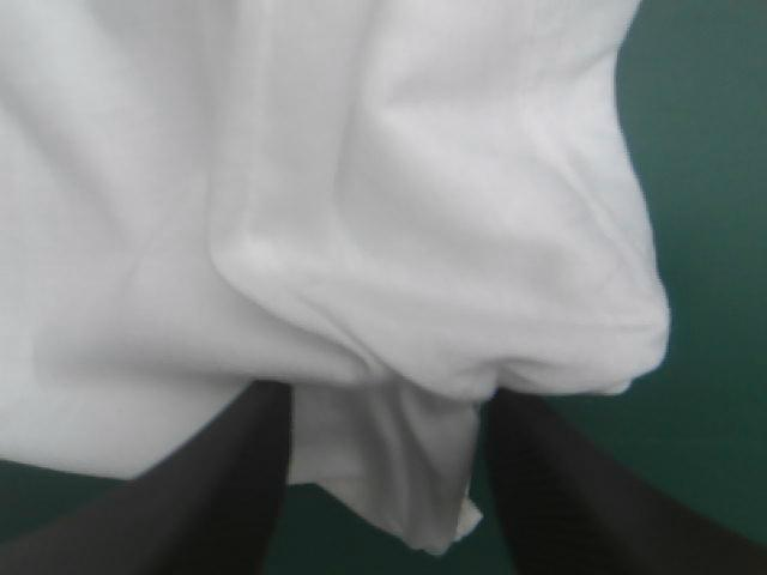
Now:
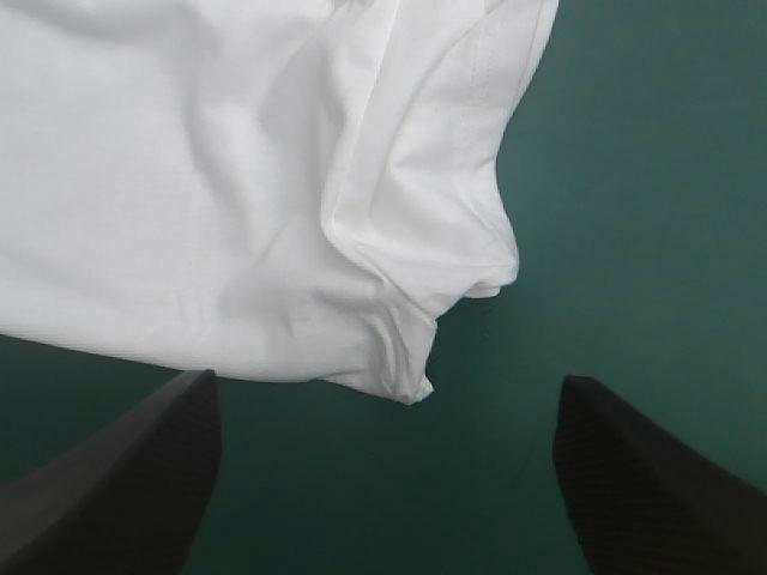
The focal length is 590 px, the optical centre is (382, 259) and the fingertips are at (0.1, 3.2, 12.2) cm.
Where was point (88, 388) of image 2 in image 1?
out of view
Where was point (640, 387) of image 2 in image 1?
out of view
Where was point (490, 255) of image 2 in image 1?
[613, 305]
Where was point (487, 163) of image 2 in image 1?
[597, 63]
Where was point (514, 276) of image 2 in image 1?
[662, 350]
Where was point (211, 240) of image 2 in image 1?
[35, 246]
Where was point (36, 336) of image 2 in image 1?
out of view
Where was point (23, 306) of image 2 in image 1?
out of view
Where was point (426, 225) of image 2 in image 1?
[457, 237]
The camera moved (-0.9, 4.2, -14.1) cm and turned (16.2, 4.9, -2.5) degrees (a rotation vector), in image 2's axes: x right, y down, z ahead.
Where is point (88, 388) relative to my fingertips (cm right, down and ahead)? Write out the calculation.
In image 1: out of view, so can't triangulate
Estimated depth ≈ 28.5 cm
Right of the camera ≈ -14.0 cm
Down from the camera ≈ 6.2 cm
Offset = (right, down, depth) − fingertips = (-14.0, 6.2, 28.5) − (0.1, 3.2, 12.2) = (-14.1, 3.0, 16.3) cm
Is that point where the fingertips would close? no
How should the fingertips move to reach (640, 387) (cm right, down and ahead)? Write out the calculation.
In image 1: out of view, so can't triangulate
Estimated depth ≈ 26.5 cm
Right of the camera = (x − centre x) × depth ÷ focal length = (640 − 382) × 26.5 ÷ 590 = 11.6 cm
Down from the camera = (y − centre y) × depth ÷ focal length = (387 − 259) × 26.5 ÷ 590 = 5.7 cm
Offset = (right, down, depth) − fingertips = (11.6, 5.7, 26.5) − (0.1, 3.2, 12.2) = (11.5, 2.5, 14.3) cm
Is that point where the fingertips would close? no
